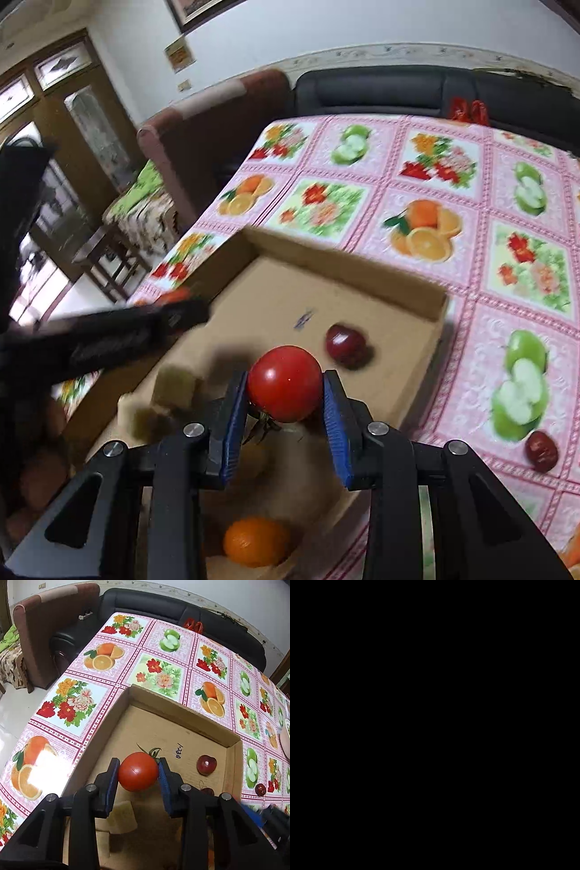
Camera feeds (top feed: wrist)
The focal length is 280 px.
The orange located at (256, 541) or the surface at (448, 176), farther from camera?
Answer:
the surface at (448, 176)
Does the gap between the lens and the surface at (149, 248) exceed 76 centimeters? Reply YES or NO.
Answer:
YES
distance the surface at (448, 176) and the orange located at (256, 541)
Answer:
37.7 centimeters
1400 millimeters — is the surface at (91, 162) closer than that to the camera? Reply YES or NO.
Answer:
NO
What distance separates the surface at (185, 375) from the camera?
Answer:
18.9 centimeters
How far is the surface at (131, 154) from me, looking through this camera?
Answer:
248.1 centimeters
